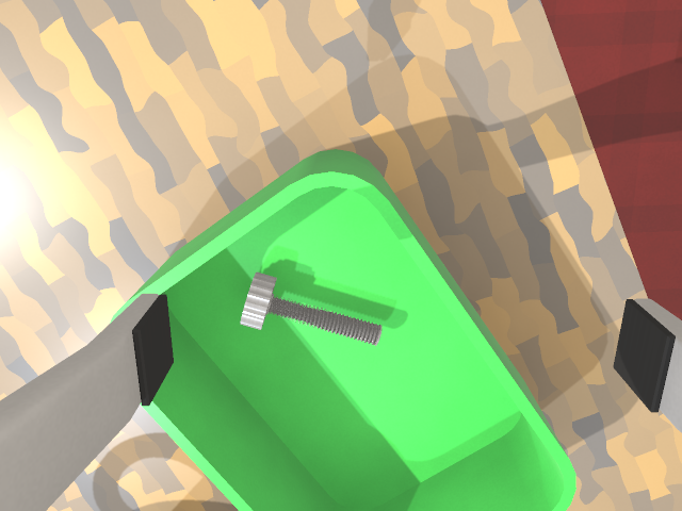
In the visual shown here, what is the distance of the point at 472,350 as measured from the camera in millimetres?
216

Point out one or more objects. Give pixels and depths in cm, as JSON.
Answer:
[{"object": "bolt", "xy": [330, 322], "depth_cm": 20.0}, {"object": "tray", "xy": [336, 392], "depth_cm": 22.2}]

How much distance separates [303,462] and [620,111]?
0.177 metres

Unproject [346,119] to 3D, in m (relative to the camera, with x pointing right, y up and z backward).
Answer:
(0.002, 0.046, -0.194)

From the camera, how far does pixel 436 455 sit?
23.1cm

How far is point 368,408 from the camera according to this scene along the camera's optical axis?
8.83 inches

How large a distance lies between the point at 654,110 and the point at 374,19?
0.325 feet

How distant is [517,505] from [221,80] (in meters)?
0.176

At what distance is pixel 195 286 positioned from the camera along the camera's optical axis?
210 mm

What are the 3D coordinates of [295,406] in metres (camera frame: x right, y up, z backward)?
(-0.018, -0.059, -0.224)

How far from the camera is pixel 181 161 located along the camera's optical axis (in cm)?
19.9

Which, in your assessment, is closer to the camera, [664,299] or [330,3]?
[330,3]

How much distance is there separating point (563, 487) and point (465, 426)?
0.165 ft

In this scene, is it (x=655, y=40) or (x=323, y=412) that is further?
(x=323, y=412)

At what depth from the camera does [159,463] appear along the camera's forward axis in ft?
0.778

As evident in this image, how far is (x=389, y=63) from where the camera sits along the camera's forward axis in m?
0.188

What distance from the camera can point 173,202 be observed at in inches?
8.00

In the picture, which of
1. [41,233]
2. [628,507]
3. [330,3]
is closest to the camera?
[330,3]
